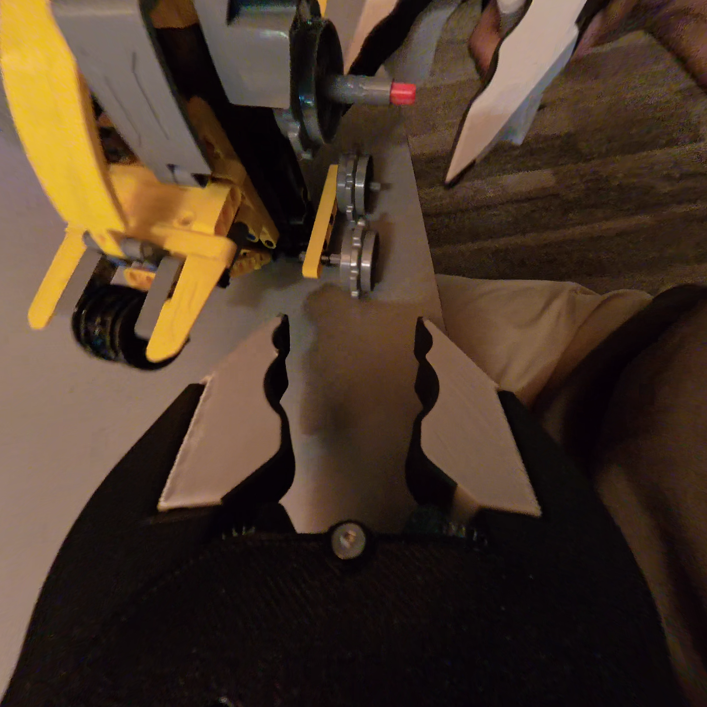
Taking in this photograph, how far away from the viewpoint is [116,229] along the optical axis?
9.2 cm

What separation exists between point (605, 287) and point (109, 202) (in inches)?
45.57

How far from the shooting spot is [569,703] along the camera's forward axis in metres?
0.037

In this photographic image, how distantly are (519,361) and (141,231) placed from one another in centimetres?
29.1

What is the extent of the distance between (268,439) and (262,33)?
0.314 ft

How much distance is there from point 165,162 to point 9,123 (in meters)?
0.297

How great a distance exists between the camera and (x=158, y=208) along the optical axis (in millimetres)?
103

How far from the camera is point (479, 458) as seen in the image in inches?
2.80

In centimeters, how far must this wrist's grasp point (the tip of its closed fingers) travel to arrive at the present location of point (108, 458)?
15.2

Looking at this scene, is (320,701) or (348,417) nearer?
(320,701)

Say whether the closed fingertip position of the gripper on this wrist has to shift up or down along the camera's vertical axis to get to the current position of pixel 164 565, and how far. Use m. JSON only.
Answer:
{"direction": "down", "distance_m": 0.052}

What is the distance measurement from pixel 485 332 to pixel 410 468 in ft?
0.825

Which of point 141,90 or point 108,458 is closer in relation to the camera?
point 141,90

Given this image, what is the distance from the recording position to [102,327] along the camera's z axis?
100 mm

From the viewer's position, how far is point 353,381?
15.9cm

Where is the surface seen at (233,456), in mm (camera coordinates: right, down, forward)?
(-29, 25, 71)

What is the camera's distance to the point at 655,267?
34.83 inches

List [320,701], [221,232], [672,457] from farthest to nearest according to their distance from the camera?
[672,457], [221,232], [320,701]

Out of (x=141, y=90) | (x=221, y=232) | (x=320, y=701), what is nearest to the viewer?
(x=320, y=701)

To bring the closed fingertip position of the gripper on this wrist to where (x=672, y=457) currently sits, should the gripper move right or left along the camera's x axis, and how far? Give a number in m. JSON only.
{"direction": "right", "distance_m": 0.151}

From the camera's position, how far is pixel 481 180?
103.5 cm

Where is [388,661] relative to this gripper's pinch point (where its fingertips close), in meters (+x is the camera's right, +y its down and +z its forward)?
(0.005, 0.056, -0.113)

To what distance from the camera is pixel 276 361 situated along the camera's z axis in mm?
103

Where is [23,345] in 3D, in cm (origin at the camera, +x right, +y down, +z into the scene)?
(-21.0, -0.5, 18.9)

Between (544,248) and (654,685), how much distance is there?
1.127 m

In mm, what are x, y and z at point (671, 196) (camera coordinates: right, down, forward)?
(1011, -498, 942)

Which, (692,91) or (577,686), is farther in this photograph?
(692,91)
